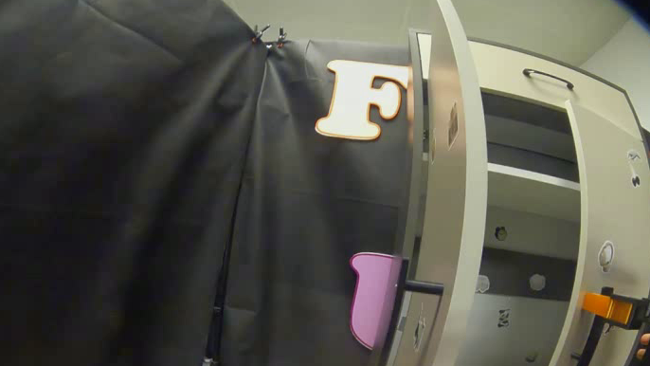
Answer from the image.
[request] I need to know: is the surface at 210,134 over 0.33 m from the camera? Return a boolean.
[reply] true
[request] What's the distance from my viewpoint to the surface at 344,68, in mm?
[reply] 873 mm
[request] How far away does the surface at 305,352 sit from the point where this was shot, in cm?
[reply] 70.1 cm
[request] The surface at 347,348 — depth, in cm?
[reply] 71.1 cm
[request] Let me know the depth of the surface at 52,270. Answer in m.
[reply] 0.276 m
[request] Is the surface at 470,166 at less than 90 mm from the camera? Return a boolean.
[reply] false
